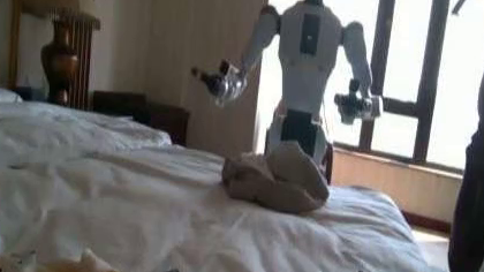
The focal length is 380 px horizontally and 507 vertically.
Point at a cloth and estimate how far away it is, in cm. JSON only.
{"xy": [247, 182], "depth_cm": 112.6}
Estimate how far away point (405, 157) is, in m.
4.515
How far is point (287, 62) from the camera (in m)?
1.811
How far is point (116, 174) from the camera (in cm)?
106.4
